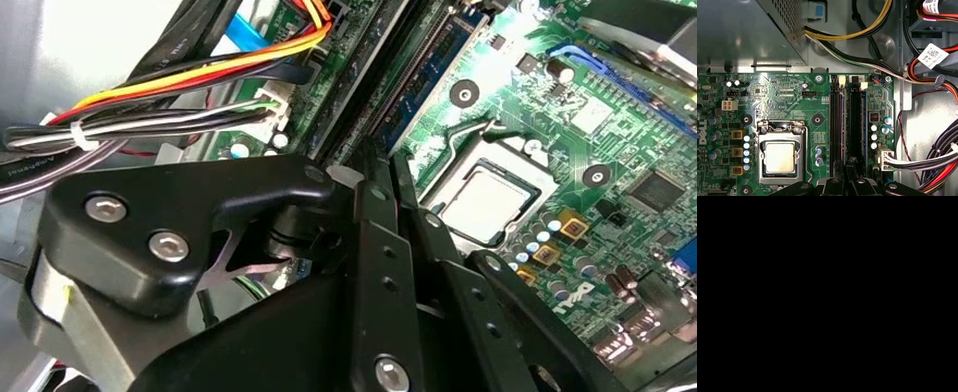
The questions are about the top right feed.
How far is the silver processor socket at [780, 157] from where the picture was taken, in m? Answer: 0.188 meters.
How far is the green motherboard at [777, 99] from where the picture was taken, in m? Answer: 0.194 meters.
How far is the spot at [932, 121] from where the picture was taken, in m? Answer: 0.205 meters.
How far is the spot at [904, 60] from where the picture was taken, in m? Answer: 0.198 meters.
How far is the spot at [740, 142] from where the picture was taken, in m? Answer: 0.193 meters.
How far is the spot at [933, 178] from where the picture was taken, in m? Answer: 0.140 meters.
